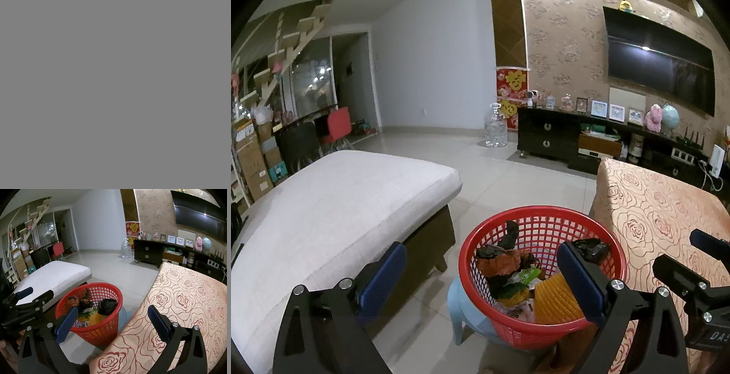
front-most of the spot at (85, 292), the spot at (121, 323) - The spot at (85, 292)
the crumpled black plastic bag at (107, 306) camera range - 8.8 inches
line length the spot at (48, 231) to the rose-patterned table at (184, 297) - 152.8 inches
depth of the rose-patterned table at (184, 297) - 10.6 inches
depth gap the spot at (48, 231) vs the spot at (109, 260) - 12.5 inches
